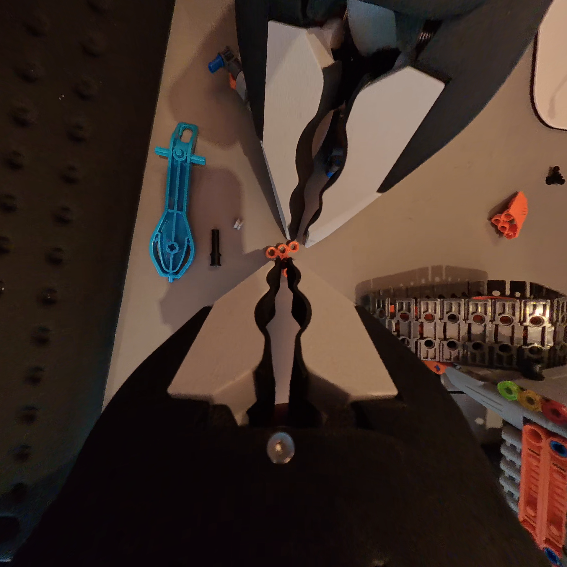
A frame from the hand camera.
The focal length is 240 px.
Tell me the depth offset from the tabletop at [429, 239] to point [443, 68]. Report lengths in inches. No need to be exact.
-5 in
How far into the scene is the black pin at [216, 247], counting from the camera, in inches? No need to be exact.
6 in
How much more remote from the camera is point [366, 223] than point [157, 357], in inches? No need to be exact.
4 in
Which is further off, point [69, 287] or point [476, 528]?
Point [69, 287]
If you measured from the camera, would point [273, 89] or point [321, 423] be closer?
Point [273, 89]
